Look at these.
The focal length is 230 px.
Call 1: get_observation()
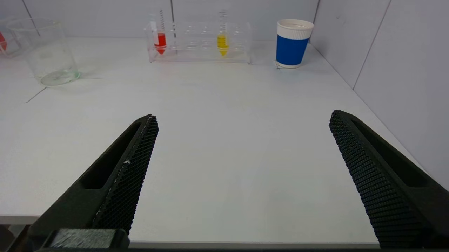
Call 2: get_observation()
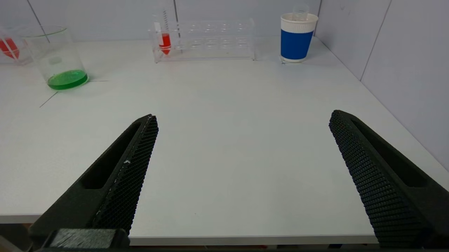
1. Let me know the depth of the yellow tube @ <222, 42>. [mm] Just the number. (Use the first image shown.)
517
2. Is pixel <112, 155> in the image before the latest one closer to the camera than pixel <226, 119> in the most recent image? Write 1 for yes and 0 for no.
1
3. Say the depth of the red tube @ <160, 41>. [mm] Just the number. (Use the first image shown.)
519
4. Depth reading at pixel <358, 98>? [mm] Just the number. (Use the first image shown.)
427
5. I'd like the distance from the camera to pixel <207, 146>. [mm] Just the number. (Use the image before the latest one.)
313
